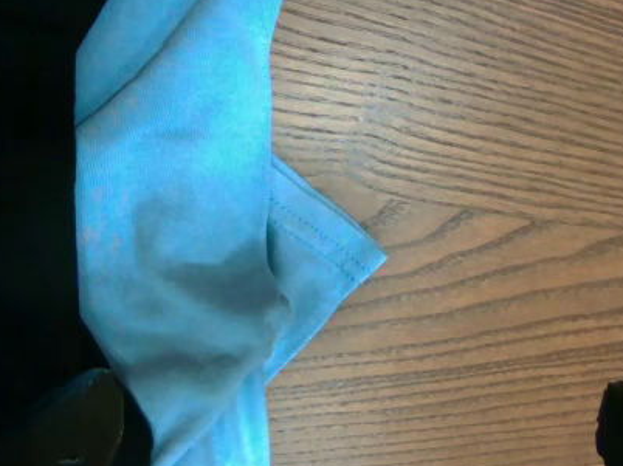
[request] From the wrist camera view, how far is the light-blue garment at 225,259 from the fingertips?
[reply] 8.5 cm
